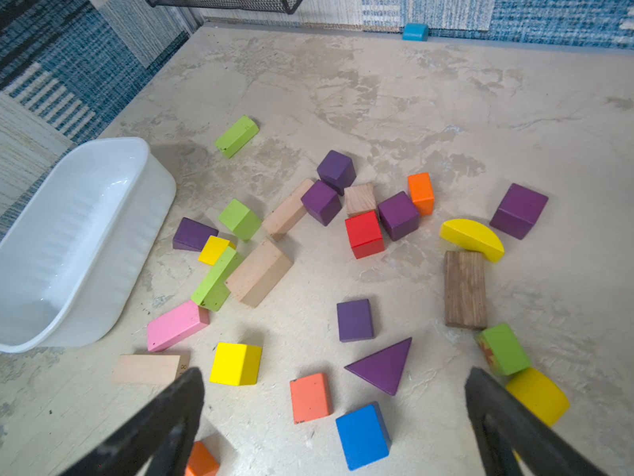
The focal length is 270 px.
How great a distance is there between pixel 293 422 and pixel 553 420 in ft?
0.621

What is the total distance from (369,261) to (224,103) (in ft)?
1.192

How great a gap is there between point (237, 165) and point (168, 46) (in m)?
0.479

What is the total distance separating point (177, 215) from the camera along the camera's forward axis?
0.376 metres

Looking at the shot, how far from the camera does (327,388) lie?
228 millimetres

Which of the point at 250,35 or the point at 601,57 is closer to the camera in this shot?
the point at 601,57

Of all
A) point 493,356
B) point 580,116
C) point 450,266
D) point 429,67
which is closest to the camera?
point 493,356

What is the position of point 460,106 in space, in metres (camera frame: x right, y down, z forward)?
(0.174, -0.149, 0.311)

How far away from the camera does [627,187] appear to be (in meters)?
0.220

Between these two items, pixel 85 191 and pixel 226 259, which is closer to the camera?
pixel 226 259

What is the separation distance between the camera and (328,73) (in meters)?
0.409

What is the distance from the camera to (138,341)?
31.2 cm

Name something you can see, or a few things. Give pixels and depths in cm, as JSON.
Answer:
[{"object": "purple cube", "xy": [354, 321], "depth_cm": 23.4}, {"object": "purple wedge", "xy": [383, 365], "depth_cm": 20.0}]

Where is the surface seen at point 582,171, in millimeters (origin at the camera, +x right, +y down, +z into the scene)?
(255, -59, 238)

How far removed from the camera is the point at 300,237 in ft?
0.998

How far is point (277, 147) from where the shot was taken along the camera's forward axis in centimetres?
37.5

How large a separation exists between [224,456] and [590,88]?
1.641ft

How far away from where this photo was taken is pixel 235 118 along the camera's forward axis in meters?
0.431
